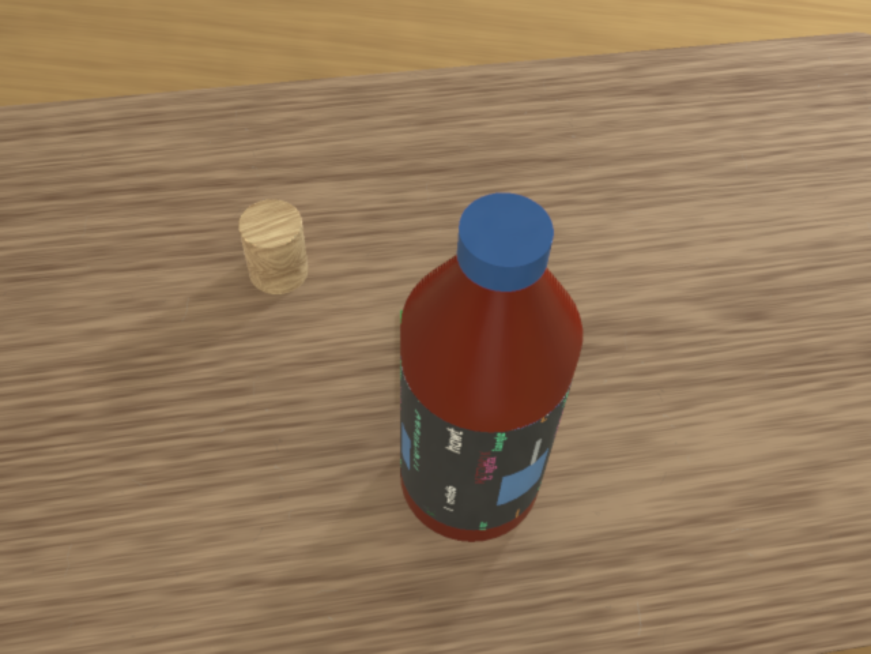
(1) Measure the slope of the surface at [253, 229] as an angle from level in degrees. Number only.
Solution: 0
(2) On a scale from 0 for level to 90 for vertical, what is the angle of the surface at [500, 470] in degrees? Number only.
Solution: 90
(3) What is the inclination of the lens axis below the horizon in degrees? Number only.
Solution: 57
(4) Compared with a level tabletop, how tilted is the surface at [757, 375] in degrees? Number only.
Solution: 0
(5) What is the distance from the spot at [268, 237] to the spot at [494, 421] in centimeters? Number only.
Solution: 19.3
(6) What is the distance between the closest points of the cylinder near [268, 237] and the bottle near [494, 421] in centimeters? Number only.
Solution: 10.8
